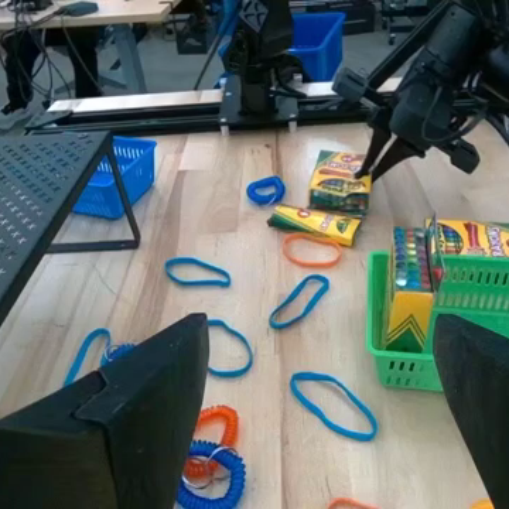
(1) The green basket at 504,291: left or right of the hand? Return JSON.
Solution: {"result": "right"}
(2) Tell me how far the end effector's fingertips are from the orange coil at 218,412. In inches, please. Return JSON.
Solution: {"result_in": 11}
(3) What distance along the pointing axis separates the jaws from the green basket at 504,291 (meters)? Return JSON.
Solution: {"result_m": 0.27}
